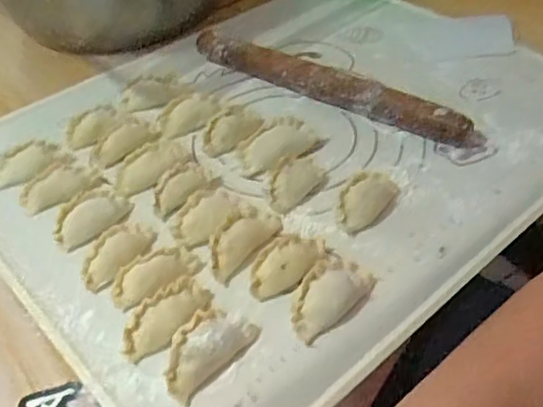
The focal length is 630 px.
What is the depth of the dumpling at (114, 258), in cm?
42.5
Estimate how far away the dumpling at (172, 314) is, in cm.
38.2
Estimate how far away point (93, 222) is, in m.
0.444
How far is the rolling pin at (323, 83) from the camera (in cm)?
56.7
